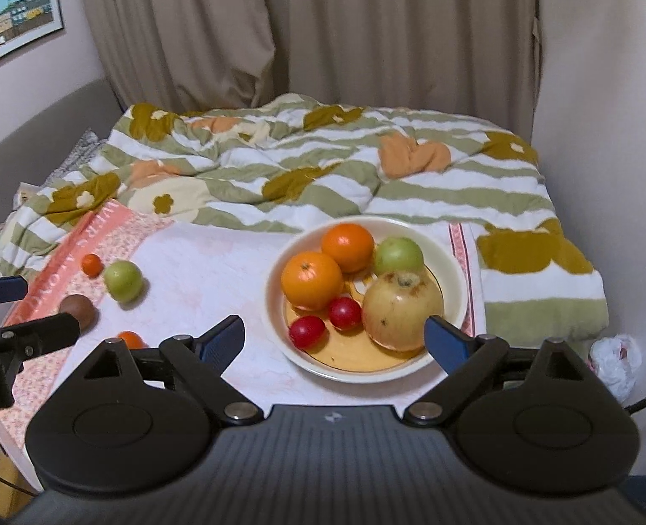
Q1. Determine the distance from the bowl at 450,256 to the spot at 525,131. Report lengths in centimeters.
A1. 115.7 centimeters

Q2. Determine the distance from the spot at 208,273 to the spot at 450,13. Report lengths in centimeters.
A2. 127.7 centimeters

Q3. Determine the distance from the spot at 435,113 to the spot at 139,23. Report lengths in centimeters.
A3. 150.9 centimeters

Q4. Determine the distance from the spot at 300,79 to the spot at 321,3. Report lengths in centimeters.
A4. 37.9 centimeters

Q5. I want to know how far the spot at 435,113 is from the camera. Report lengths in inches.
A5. 43.1 inches

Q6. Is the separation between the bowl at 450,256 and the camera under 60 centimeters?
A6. Yes

